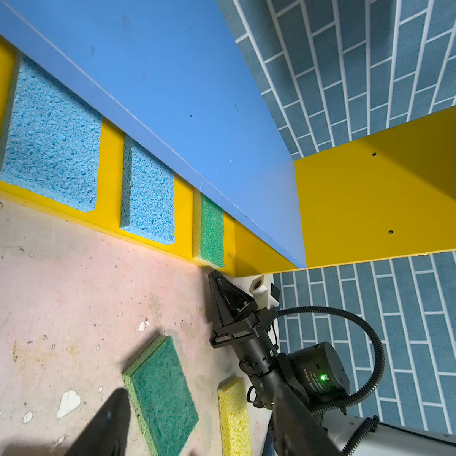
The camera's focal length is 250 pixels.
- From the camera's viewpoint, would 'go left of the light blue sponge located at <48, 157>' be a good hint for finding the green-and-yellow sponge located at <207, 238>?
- No
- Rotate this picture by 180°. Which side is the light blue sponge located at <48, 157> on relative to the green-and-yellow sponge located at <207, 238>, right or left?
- Right
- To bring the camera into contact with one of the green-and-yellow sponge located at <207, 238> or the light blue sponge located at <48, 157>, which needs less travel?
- The light blue sponge
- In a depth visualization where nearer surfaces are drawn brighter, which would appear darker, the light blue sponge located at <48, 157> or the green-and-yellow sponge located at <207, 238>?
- The green-and-yellow sponge
